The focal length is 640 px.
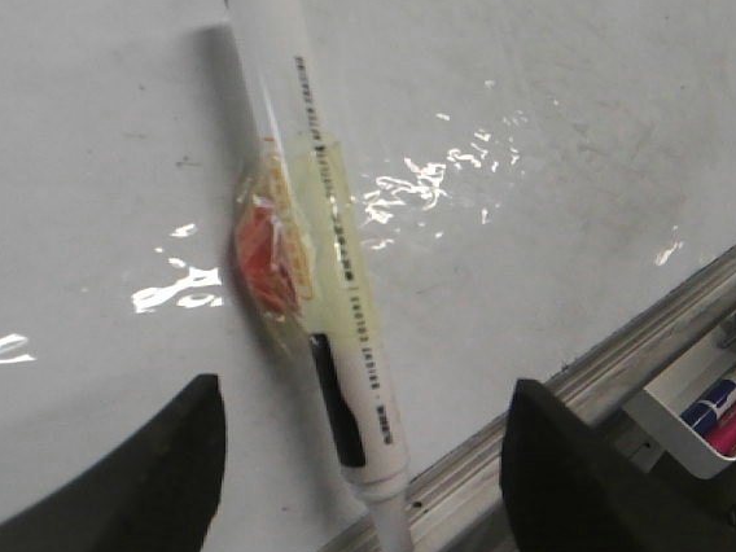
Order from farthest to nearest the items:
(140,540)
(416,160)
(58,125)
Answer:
(416,160), (58,125), (140,540)

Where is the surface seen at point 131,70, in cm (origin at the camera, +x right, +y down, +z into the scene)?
(-5.1, -4.4, 13.6)

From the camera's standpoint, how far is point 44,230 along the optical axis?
12.6cm

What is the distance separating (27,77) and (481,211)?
122 mm

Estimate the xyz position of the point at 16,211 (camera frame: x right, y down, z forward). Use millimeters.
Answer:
(-67, -12, 123)

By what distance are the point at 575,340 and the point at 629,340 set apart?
0.025 metres

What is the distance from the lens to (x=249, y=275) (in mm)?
143

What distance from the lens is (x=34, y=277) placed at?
0.410ft

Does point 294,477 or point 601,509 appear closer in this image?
point 601,509

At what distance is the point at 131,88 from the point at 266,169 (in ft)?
0.108

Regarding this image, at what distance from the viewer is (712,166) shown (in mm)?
262

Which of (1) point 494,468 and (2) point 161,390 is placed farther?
(1) point 494,468

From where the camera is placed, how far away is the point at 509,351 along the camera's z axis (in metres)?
0.194

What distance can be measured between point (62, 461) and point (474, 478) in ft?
0.346

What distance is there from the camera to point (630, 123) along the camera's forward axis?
9.15 inches

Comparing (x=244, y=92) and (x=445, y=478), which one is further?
(x=445, y=478)

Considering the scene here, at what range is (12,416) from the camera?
12.3cm

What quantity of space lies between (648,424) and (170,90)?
37.0 cm

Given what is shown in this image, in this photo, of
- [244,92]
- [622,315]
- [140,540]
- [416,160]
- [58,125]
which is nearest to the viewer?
[140,540]

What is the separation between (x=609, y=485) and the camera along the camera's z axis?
82 mm

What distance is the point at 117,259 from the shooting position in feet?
0.437

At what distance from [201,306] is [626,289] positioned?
153 millimetres

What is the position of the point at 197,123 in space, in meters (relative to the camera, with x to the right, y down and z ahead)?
(-0.038, -0.034, 0.143)
